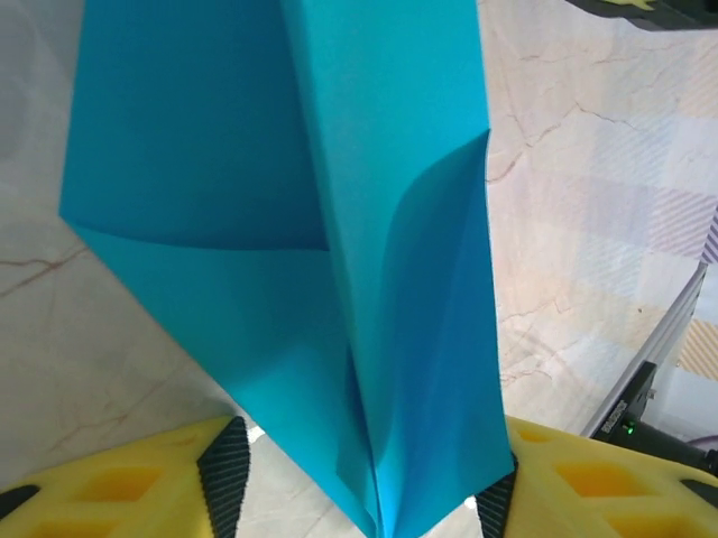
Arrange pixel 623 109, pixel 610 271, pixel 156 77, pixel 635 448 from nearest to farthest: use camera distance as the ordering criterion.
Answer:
pixel 156 77
pixel 623 109
pixel 610 271
pixel 635 448

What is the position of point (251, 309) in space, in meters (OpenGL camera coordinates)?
(-0.018, -0.007, -0.079)

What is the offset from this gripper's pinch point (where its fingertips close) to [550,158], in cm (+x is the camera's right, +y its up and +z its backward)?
(7.0, 7.5, -6.5)

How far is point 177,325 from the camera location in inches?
2.98

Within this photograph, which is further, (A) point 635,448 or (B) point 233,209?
(A) point 635,448

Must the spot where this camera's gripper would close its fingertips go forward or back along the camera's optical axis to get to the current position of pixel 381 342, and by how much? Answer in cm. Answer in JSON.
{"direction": "back", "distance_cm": 1.7}

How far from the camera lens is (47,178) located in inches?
2.26

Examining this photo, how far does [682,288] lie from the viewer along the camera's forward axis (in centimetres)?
47.1

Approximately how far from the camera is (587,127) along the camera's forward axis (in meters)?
0.17

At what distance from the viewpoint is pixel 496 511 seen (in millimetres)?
76

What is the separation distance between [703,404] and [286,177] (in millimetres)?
783

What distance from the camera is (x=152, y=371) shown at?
7.5cm

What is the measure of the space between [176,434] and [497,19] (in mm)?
123

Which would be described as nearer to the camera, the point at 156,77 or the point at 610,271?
the point at 156,77

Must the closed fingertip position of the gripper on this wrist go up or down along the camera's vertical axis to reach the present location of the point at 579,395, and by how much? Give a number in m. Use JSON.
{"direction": "down", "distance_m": 0.047}

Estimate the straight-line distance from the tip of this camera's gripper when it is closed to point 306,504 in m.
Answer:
0.04

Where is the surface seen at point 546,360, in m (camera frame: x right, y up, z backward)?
(0.098, -0.045, -0.222)

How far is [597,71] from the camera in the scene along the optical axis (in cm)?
16.4

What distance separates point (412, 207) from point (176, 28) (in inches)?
1.66

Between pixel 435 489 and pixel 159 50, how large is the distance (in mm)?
86

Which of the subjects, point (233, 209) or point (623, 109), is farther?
point (623, 109)

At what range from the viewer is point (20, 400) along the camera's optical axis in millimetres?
63

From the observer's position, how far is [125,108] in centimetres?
6.0

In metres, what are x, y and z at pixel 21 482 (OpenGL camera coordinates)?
(-0.050, -0.032, -0.066)

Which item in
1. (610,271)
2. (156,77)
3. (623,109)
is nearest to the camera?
(156,77)
